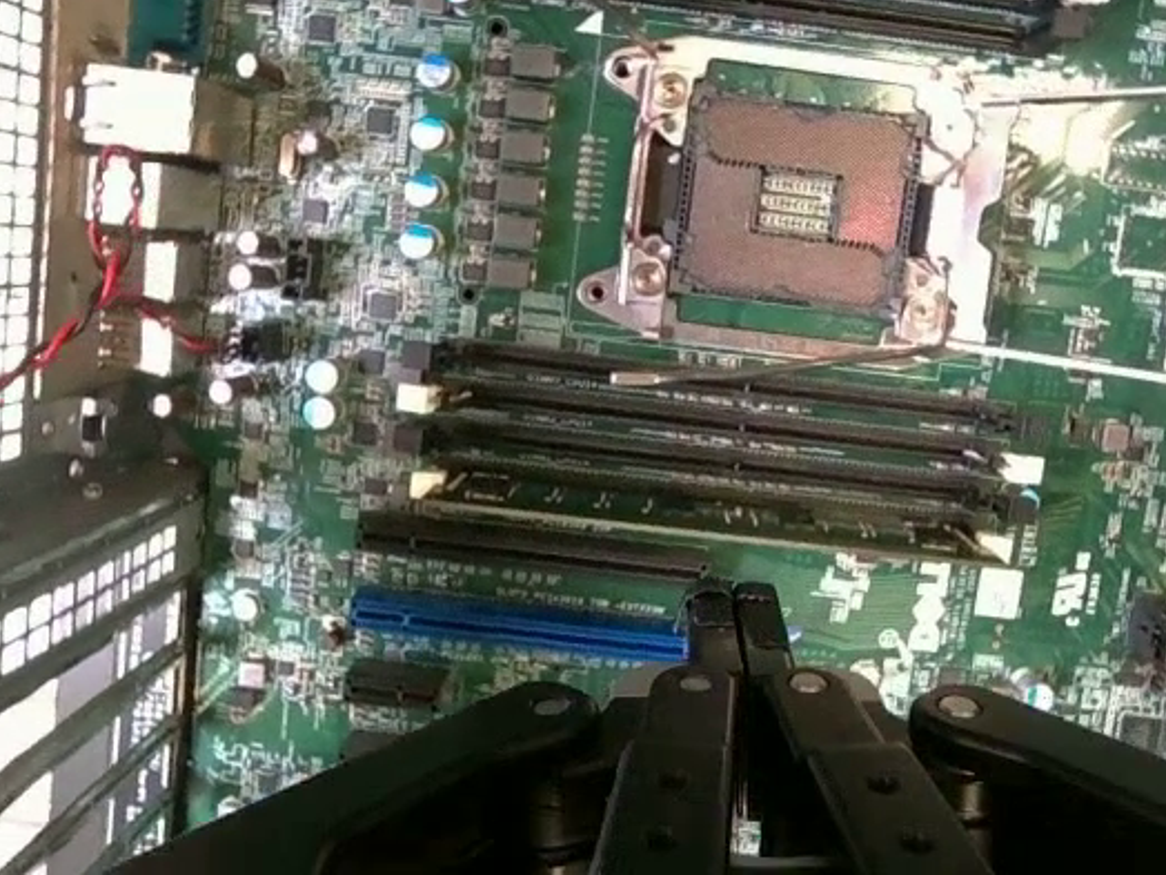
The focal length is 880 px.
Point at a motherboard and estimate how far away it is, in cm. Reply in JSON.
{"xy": [1115, 232], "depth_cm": 22.1}
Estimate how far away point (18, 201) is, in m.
0.176
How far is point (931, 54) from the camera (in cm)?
21.8
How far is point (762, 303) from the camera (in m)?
0.222
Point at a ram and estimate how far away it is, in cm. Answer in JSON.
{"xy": [719, 506], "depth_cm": 21.8}
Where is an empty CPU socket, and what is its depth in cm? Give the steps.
Pixel: (795, 210)
Endpoints: (684, 187), (910, 212)
Span in the image = sqrt((910 - 684)^2 + (212 - 187)^2) = 227 px
True span: about 5.6 cm
Depth = focal length * true span / span in the image = 880 * 5.6 / 227 = 21.7 cm
